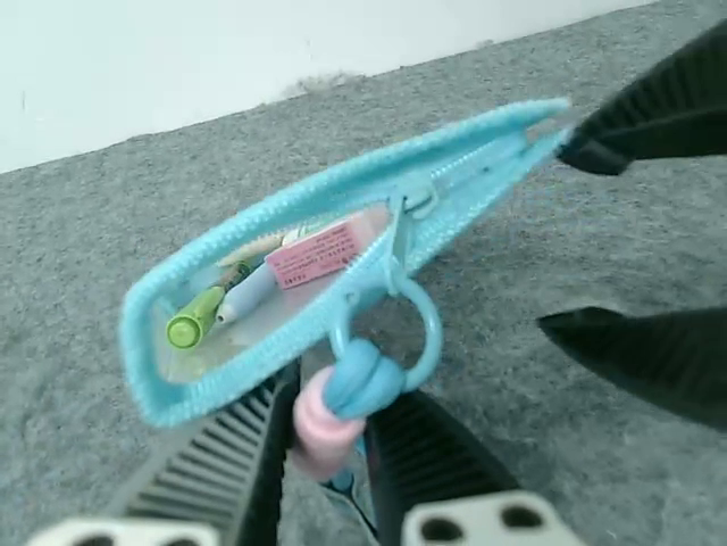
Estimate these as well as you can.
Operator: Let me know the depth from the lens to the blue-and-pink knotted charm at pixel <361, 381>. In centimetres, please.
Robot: 10.1 cm.
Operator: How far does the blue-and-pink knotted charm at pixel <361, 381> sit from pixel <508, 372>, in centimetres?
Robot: 14.6 cm.
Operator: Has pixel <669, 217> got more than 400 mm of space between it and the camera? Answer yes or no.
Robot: No.
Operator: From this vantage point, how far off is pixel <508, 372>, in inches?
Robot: 9.0 in.
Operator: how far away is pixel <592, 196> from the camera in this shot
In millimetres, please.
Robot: 290 mm.
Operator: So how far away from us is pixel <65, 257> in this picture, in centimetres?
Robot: 31.2 cm.
